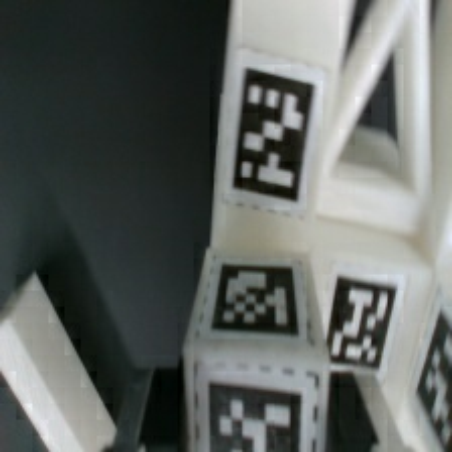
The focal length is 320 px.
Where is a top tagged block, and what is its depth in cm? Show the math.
Location: (271, 128)
Endpoints: (222, 124), (316, 139)
Size in the image = sqrt((316 - 222)^2 + (139 - 124)^2) = 95 px
True size: about 3.6 cm
Depth = focal length * true size / size in the image = 320 * 3.6 / 95 = 12.1 cm
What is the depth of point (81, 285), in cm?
21.6
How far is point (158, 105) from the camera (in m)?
0.187
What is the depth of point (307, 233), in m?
0.130
